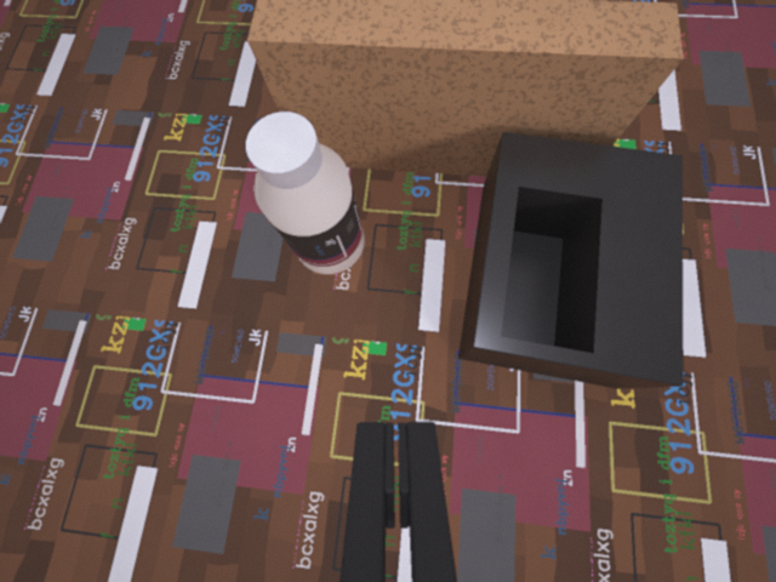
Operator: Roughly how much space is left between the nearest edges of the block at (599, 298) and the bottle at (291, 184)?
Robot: 7 cm
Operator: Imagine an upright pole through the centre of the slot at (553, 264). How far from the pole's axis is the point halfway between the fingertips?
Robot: 11 cm
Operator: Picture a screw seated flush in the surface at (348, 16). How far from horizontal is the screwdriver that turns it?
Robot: 90 deg
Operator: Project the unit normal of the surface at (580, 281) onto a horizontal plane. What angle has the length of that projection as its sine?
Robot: 90 deg
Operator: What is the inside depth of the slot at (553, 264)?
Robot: 5 cm
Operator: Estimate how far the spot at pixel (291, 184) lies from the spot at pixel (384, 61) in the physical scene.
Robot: 8 cm
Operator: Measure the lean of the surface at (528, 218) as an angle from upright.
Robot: 0 deg
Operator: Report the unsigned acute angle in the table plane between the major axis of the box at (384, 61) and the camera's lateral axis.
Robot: 6 deg
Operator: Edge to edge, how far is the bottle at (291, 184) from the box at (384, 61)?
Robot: 3 cm
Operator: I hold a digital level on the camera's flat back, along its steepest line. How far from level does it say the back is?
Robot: 16 deg
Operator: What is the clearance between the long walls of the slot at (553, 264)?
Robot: 4 cm
